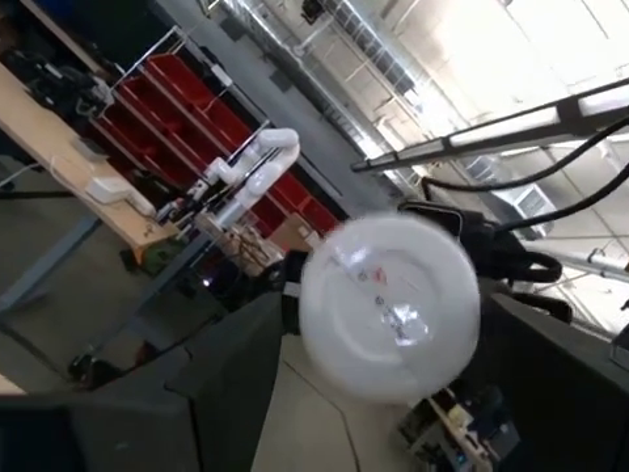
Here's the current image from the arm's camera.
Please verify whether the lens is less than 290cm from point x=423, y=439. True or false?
false
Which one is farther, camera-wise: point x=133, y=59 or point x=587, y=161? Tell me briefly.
Given point x=133, y=59 and point x=587, y=161, the farther one from the lens is point x=133, y=59.
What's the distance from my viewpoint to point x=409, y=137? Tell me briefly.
Point x=409, y=137 lies at roughly 494cm from the camera.
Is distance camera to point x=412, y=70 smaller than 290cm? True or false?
false
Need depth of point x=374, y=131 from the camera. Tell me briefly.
The depth of point x=374, y=131 is 504cm.
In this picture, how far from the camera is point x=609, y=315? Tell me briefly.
The distance from the camera to point x=609, y=315 is 406cm.
